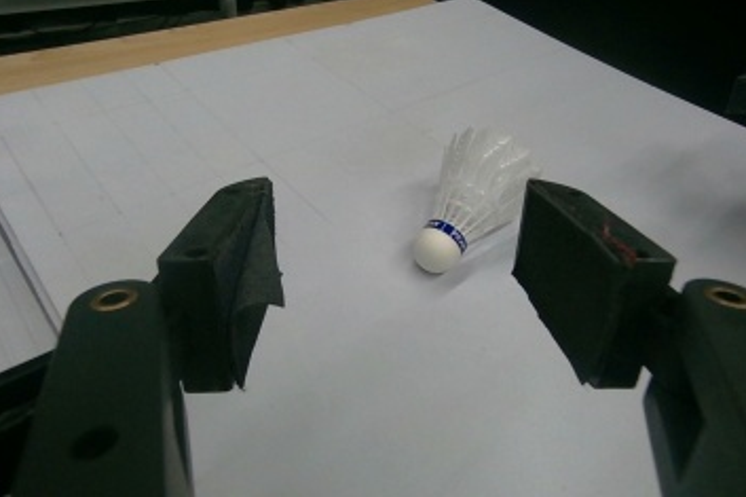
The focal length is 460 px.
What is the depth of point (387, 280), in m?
0.244
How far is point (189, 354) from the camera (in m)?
0.081
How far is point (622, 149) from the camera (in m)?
0.371
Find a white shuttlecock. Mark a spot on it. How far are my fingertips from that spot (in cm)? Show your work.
Where the fingertips would meet: pixel (395, 223), depth ≈ 10.8 cm
White shuttlecock: pixel (491, 168), depth ≈ 24.5 cm
Ahead = object depth − fingertip depth = 24.5 − 10.8 = 13.7 cm
Right of the fingertips ≈ 5.7 cm
Down from the fingertips ≈ -3.6 cm
Distance = √(ahead² + right² + down²) = √(13.7² + 5.7² + (-3.6)²) = 15.3 cm
